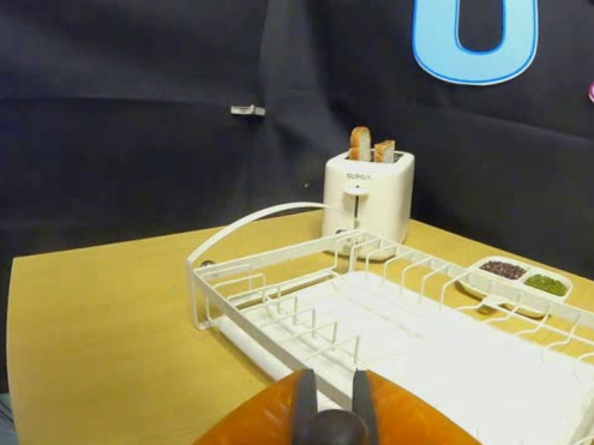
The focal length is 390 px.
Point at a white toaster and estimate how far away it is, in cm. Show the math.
Position in the image: (369, 188)
Edge pixels: (324, 190), (410, 197)
Size in the image = √((410 − 324)² + (197 − 190)²) = 86 px
Physical size ≈ 13.0 cm
Distance = focal length × physical size / size in the image = 390 × 13.0 / 86 = 59.0 cm
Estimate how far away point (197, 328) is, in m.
0.385
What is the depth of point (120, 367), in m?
0.295
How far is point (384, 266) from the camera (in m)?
0.564
